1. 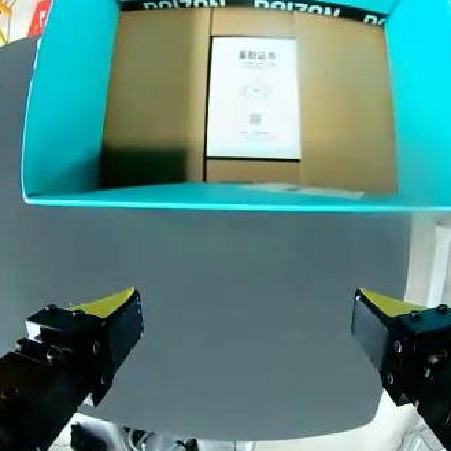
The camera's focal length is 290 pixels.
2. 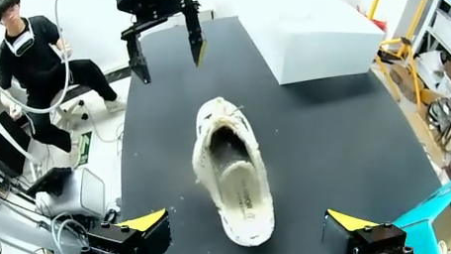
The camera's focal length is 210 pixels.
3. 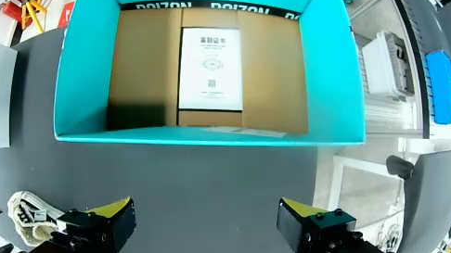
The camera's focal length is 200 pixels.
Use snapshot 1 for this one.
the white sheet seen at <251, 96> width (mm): 111
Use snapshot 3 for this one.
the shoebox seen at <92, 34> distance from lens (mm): 250
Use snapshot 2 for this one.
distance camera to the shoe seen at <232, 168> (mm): 273
